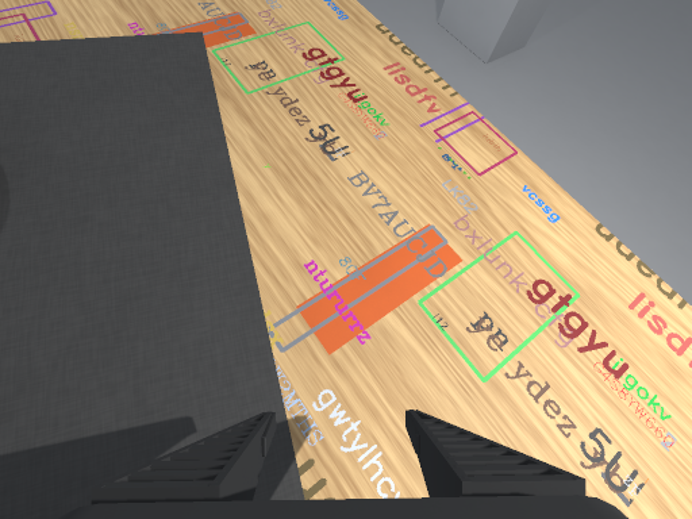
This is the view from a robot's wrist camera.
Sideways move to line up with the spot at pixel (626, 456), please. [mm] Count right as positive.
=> 171
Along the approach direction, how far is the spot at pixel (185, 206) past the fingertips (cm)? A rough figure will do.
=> 10
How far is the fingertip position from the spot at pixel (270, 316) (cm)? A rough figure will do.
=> 9
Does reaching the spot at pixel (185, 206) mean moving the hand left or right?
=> left
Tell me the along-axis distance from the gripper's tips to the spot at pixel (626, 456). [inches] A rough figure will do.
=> 2
